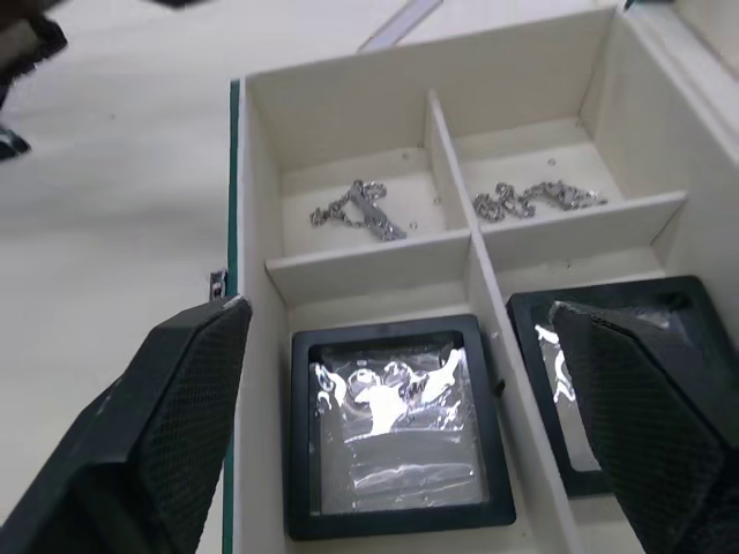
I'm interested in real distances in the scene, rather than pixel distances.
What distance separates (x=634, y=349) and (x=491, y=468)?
87 millimetres

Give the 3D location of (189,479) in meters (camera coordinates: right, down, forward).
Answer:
(-0.027, 0.030, 0.068)

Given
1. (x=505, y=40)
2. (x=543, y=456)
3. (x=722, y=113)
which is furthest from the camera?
(x=505, y=40)

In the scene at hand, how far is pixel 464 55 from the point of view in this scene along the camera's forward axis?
0.634 feet

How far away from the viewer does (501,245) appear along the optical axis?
16.8cm

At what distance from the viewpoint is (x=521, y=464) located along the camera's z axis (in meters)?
0.141

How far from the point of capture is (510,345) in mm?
141

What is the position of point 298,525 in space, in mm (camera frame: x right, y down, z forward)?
(-22, 77, 142)

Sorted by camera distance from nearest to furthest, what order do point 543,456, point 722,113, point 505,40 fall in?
point 543,456 → point 722,113 → point 505,40

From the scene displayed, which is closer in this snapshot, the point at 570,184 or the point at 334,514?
the point at 334,514

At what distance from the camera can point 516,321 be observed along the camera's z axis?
159mm

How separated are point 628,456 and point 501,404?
0.076 metres

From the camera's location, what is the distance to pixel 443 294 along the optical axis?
181mm

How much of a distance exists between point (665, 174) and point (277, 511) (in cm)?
18.5

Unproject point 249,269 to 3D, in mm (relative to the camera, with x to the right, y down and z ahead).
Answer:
(-38, -3, 146)

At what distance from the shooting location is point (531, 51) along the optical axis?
0.636ft

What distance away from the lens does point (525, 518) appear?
142mm

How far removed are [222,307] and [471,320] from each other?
0.330 feet

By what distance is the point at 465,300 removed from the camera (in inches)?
7.00

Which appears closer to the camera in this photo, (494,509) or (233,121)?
(494,509)

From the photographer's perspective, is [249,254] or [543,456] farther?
[249,254]

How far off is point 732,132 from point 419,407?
14.0 cm

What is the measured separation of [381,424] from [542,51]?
0.170 m
